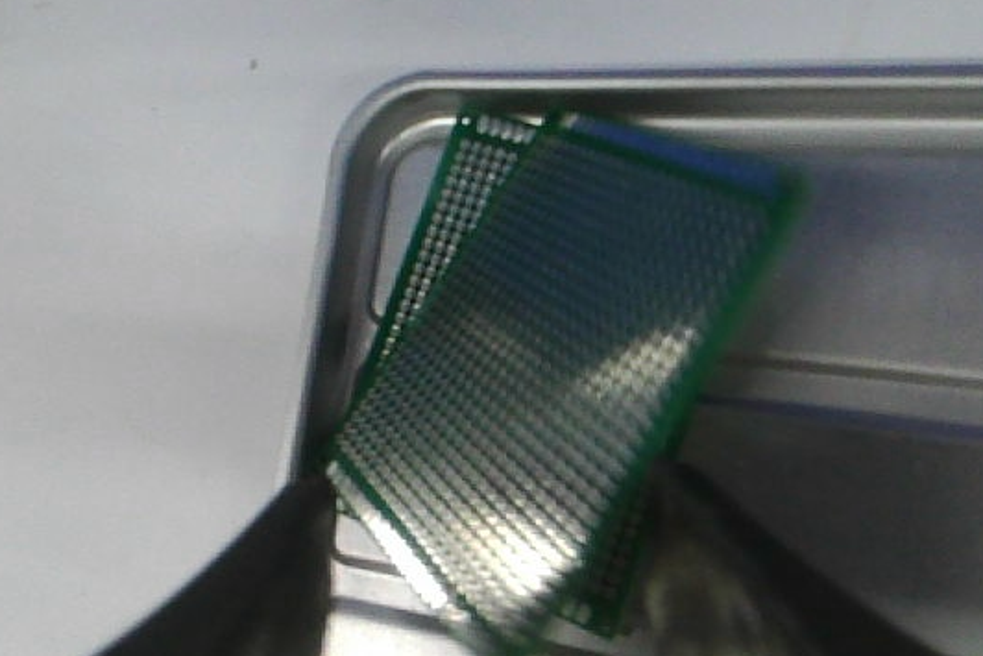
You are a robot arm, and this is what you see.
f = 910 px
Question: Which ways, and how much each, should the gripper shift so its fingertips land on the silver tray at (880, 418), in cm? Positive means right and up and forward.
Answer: (6.1, 0.1, 3.1)

